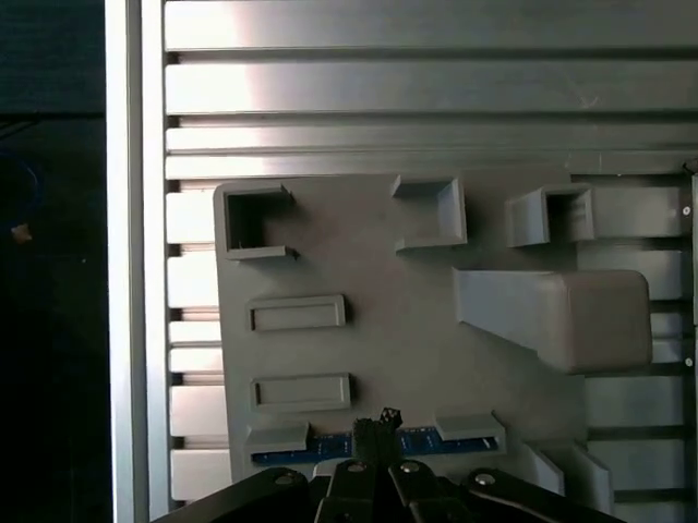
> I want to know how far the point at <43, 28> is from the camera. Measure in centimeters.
111.1cm
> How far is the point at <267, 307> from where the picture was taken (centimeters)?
24.7cm
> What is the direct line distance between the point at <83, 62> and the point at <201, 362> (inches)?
46.6in
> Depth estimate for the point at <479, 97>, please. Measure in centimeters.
26.5cm
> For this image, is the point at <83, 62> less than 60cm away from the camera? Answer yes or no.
no
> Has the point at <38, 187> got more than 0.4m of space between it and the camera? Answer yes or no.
yes
